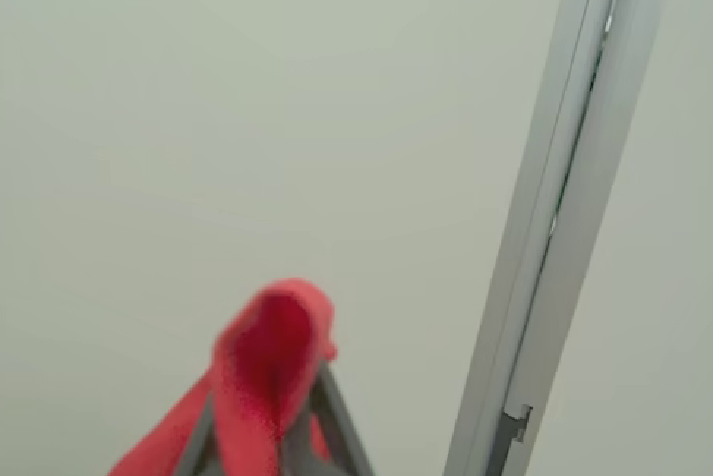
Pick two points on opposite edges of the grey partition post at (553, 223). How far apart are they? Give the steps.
True size ≈ 6.6 cm
Edges: (511, 212), (596, 234)
Size in the image = √((596 - 511)² + (234 - 212)²) = 88 px
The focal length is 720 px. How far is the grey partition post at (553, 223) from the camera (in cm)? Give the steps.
Distance from the camera = focal length · true size / size in the image = 720 · 6.6 / 88 = 54.0 cm
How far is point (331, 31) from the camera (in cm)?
60.8
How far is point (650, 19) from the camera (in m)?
0.502
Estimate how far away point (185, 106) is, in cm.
68.6
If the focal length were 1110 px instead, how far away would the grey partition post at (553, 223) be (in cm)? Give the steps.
Distance from the camera = focal length · true size / size in the image = 1110 · 6.6 / 88 = 83.2 cm
